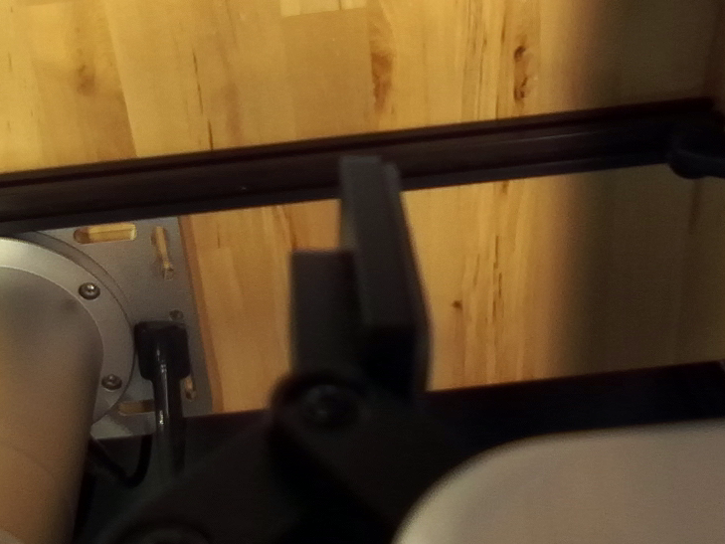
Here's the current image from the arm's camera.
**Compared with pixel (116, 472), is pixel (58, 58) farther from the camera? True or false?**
false

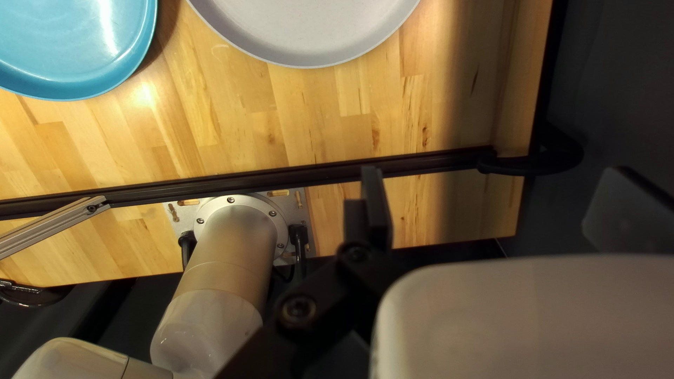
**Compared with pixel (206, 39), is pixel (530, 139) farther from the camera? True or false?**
true

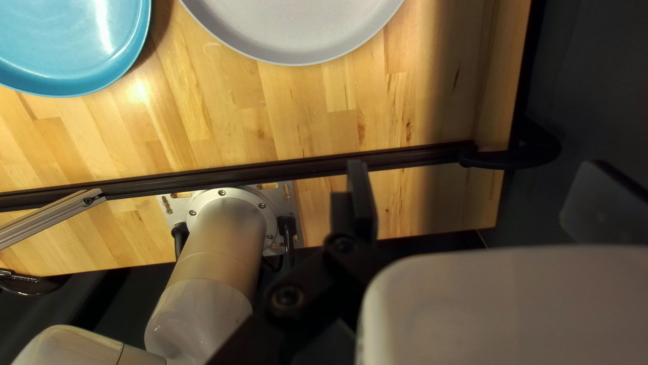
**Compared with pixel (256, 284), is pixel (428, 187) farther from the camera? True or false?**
true

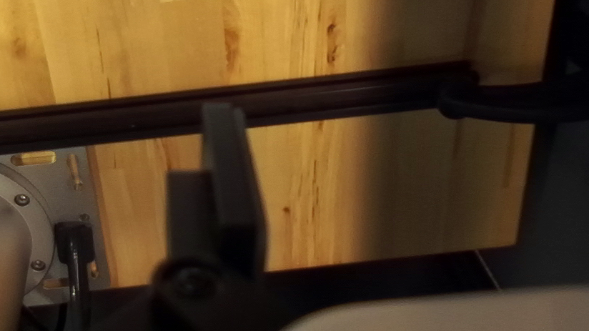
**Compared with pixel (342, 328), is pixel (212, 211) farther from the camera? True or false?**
true

